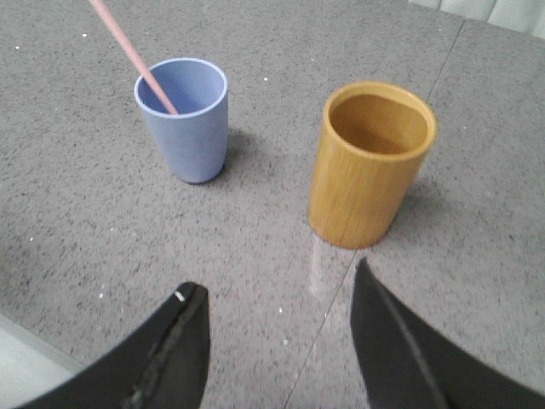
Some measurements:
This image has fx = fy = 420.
Input: Is the measured width of the blue cup below 6 cm? Yes or no?
Output: no
Input: In the robot's view, is the bamboo cylinder wider than 20 cm? Yes or no?
Output: no
Input: Toward which side of the frame must the blue cup be moved to get to the bamboo cylinder? Say left or right.
Output: right
